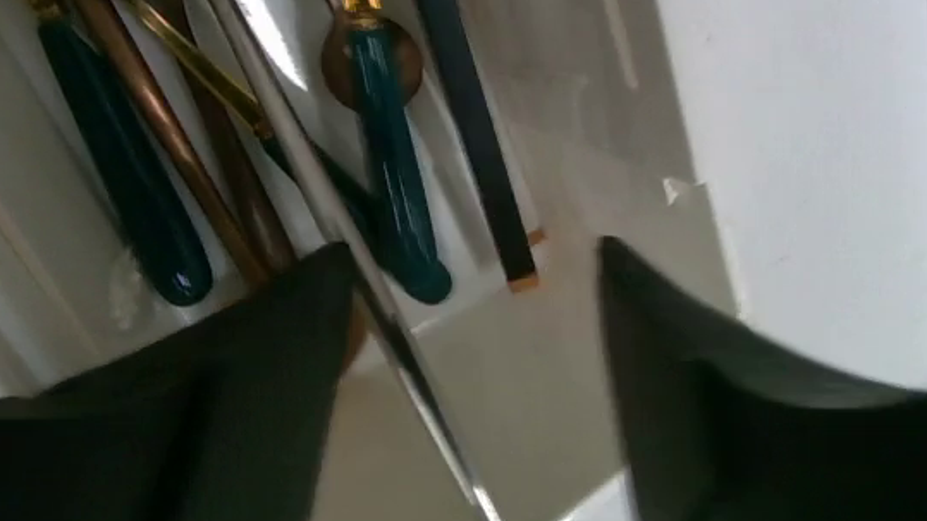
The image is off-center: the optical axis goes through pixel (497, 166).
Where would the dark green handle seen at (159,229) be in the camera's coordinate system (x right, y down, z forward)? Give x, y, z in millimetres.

(-91, 17, 183)

